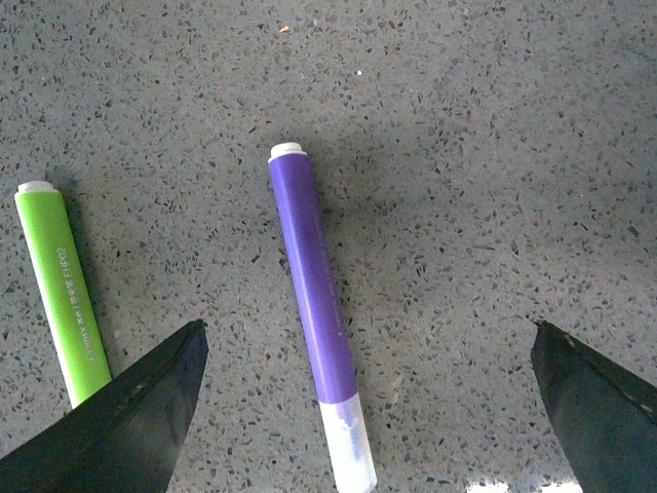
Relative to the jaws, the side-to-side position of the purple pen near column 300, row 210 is 1.9 centimeters left.
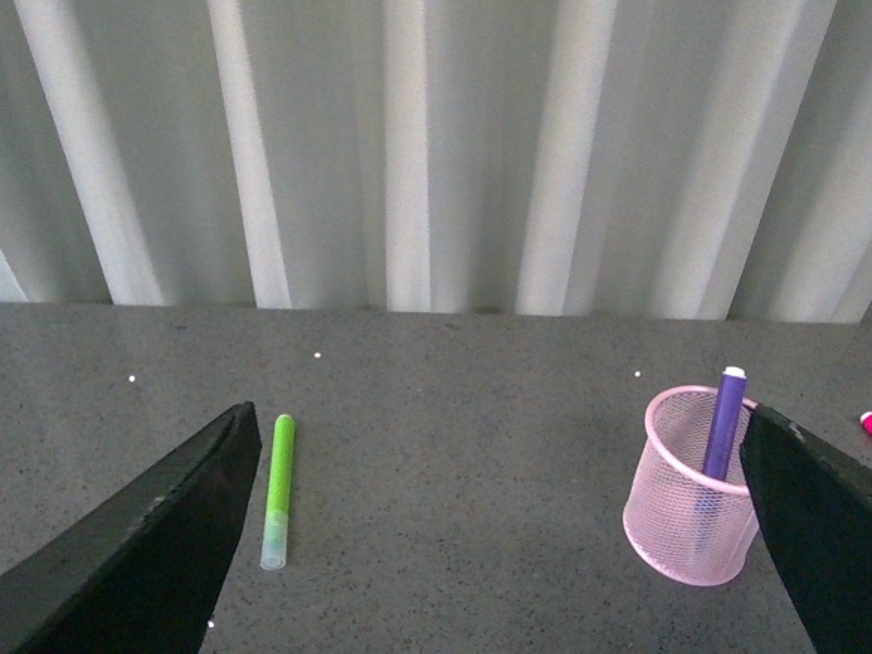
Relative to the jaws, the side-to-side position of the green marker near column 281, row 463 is 12.9 centimeters left.
